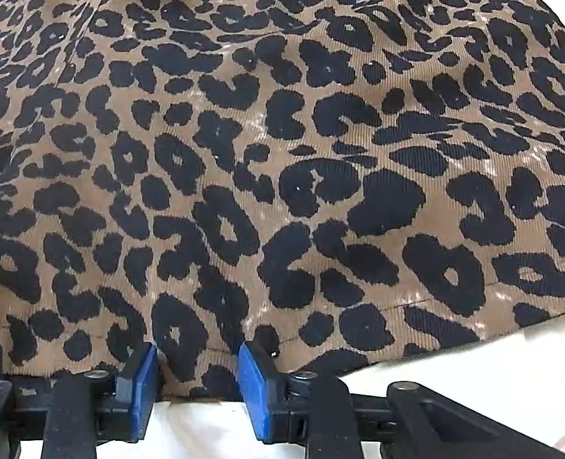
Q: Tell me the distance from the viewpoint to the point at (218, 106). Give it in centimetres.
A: Approx. 20.1 cm
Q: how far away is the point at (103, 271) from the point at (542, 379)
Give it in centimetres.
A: Approx. 17.0 cm
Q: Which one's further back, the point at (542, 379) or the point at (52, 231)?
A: The point at (52, 231)
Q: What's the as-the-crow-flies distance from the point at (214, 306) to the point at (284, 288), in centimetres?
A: Approx. 2.5 cm
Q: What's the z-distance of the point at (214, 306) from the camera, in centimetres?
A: Approx. 16.0 cm
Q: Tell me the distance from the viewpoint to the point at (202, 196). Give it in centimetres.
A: Approx. 18.3 cm
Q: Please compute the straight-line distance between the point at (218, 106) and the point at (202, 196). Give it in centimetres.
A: Approx. 4.6 cm
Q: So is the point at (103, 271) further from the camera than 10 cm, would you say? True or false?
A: True
